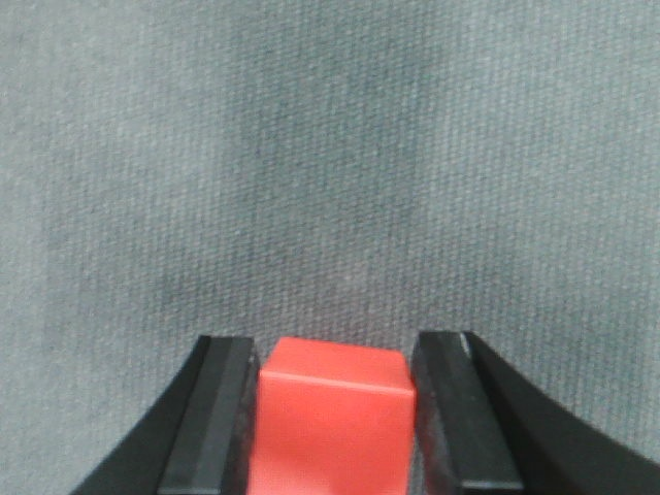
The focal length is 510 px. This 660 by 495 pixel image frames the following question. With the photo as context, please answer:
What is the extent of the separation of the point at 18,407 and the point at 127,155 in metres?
0.078

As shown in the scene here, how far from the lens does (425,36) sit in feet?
0.457

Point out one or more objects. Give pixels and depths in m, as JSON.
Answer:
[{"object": "block", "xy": [332, 423], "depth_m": 0.100}]

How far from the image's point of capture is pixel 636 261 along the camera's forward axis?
137mm

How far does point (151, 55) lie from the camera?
142 millimetres

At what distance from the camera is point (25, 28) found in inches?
5.67

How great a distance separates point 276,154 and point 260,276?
0.034m

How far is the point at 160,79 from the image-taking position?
0.142m

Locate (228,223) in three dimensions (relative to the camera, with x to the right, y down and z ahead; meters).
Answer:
(-0.028, -0.002, 0.142)

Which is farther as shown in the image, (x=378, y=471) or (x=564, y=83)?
(x=564, y=83)

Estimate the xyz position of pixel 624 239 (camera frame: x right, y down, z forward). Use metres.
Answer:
(0.079, 0.003, 0.137)

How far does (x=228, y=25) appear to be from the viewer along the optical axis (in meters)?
0.141

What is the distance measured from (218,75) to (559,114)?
93mm

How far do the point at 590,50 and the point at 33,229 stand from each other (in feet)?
0.527

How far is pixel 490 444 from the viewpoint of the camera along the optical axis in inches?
3.07

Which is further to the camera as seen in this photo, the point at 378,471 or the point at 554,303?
the point at 554,303

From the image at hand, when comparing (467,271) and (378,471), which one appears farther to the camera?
(467,271)

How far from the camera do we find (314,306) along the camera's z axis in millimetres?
141
